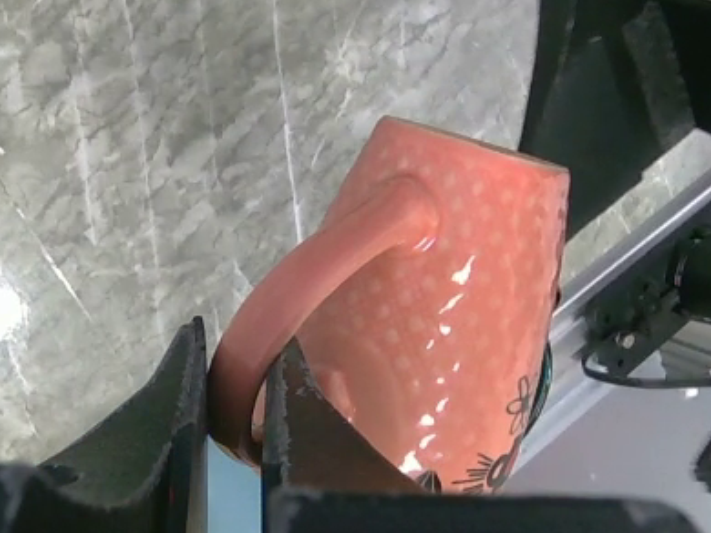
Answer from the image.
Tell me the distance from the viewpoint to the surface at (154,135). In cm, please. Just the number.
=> 33
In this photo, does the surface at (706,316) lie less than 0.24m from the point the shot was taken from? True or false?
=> False.
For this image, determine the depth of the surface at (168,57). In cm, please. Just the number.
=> 33
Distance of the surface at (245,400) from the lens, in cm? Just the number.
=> 10
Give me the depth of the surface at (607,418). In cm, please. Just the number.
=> 55
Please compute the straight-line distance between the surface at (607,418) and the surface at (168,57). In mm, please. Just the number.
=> 412
